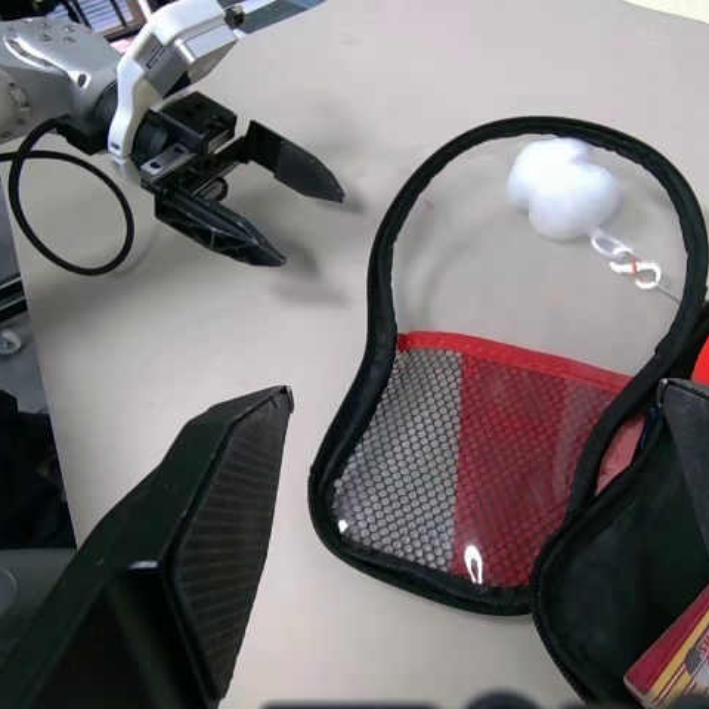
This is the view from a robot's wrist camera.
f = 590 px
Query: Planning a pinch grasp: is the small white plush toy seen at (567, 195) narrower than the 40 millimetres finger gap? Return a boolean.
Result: false
